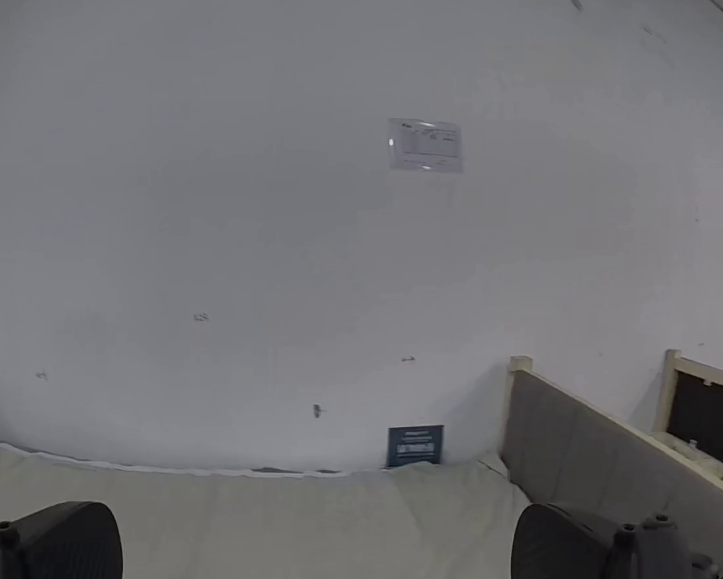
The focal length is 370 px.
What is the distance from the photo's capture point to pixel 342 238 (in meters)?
1.037

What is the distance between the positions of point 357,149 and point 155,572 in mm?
1151

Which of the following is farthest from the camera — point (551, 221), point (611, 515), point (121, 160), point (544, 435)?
point (551, 221)

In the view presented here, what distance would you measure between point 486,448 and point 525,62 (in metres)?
1.316

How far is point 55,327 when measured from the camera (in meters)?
0.922

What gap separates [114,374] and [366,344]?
2.587ft

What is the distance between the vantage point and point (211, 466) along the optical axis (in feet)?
3.293

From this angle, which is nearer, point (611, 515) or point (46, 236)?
point (611, 515)

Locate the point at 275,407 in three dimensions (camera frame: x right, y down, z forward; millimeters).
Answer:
(-248, 344, 1029)

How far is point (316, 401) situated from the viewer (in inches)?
41.17

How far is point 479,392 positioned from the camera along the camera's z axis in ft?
3.639

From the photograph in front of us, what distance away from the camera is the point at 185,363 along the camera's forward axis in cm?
98.7

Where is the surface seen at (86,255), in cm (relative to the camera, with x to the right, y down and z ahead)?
(-83.1, -12.8, 93.0)

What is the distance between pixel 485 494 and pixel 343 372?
1.723 ft

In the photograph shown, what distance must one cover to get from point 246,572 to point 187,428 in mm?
558

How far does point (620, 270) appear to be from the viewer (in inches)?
46.08

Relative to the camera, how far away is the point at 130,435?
0.963 meters

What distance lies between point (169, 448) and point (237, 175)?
0.861 meters

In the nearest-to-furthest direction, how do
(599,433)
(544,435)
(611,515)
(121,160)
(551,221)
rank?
(611,515) → (599,433) → (544,435) → (121,160) → (551,221)

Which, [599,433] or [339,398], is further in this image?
[339,398]

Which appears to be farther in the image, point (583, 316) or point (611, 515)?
point (583, 316)

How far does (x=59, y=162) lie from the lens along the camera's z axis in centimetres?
89.8

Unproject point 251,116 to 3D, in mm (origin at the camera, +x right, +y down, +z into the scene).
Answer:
(-303, -509, 985)
